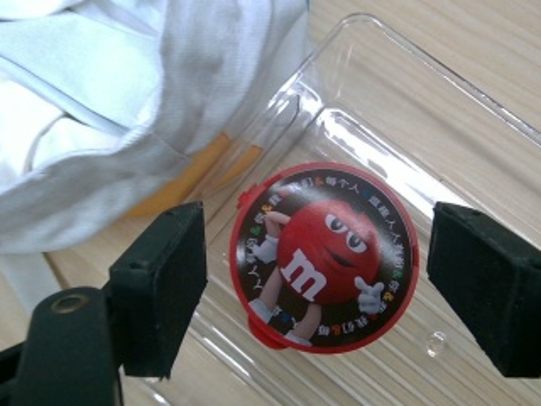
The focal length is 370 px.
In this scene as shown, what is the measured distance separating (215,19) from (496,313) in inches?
4.45

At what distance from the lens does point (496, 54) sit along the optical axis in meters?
0.221

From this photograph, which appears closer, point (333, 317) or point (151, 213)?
point (333, 317)

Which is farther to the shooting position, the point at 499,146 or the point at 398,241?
the point at 499,146

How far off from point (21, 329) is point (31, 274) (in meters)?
0.029

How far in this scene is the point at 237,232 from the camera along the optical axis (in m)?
0.125

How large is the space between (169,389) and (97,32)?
20.5 centimetres

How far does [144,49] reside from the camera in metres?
0.222

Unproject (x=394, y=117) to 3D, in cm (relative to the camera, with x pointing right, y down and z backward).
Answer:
(7.4, -5.1, -21.6)

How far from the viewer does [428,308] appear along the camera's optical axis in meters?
0.195

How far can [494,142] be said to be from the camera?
211 millimetres

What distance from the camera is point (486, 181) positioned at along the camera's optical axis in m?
0.207

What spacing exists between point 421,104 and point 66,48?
20.9 centimetres

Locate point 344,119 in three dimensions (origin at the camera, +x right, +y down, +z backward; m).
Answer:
(0.044, -0.050, -0.216)

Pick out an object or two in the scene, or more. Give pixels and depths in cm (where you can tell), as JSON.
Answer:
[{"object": "clear plastic tray", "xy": [470, 109]}, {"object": "round red candy tin", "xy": [323, 256], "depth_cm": 12.0}]

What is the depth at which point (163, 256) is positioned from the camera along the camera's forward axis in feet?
0.238

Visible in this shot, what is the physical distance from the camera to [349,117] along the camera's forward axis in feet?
0.710

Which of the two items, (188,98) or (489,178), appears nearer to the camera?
(188,98)
